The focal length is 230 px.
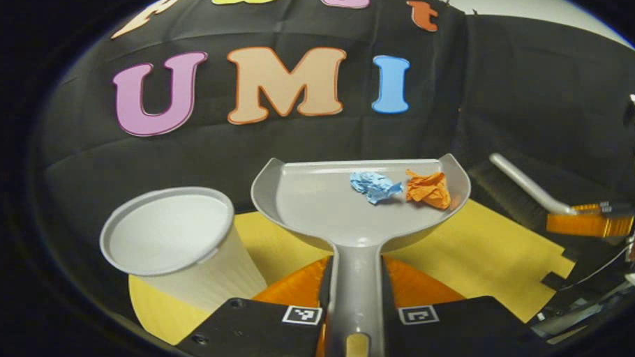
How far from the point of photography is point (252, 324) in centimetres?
6.4

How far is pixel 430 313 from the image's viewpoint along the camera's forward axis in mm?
62

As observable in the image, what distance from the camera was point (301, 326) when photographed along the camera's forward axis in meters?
0.064

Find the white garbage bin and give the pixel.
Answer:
(175, 244)

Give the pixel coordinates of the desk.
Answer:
(473, 251)

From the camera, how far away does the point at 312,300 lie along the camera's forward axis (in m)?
0.089

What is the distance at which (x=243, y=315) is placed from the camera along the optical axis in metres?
0.069

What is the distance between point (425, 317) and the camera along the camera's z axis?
60 mm

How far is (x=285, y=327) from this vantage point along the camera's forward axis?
0.207 feet

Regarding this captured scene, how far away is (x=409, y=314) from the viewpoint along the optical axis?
0.064 metres
